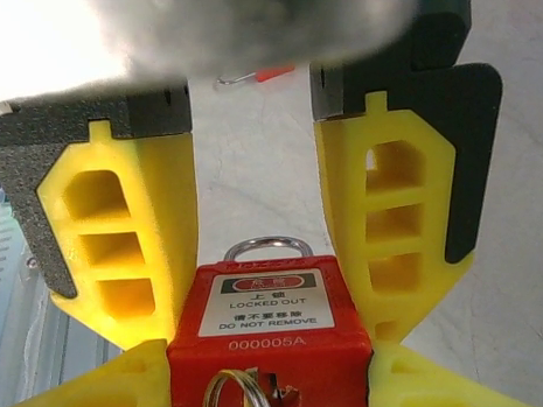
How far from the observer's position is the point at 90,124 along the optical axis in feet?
0.244

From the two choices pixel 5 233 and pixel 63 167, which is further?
pixel 5 233

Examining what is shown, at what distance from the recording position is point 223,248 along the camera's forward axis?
35.5 cm

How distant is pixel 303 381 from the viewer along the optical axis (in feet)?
0.276

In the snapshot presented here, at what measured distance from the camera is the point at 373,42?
0.071 meters

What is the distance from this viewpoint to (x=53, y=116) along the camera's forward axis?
0.074m

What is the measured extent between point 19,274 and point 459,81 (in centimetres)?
37.6

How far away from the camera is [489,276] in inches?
12.25

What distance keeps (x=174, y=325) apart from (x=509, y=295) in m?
0.272

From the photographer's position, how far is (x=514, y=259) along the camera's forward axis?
0.317 metres

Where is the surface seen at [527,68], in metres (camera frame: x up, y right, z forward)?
(0.138, 0.260, 0.466)

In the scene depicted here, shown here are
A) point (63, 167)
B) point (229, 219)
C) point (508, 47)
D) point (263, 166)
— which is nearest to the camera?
point (63, 167)

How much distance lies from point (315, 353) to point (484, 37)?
21.03 inches

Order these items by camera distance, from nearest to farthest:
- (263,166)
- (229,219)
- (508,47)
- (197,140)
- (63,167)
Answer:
(63,167) → (229,219) → (263,166) → (197,140) → (508,47)

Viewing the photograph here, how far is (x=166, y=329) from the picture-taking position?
96 millimetres

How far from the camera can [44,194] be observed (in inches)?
3.13

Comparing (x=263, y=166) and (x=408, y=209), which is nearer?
(x=408, y=209)

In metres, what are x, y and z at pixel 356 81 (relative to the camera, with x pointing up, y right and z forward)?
(0.019, 0.013, 0.073)

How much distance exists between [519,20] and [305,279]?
1.824 ft

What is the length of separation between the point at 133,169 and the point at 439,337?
0.260 m

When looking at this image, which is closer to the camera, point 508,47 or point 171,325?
point 171,325

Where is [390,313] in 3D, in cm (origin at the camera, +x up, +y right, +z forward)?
(-2.3, 2.5, 9.7)
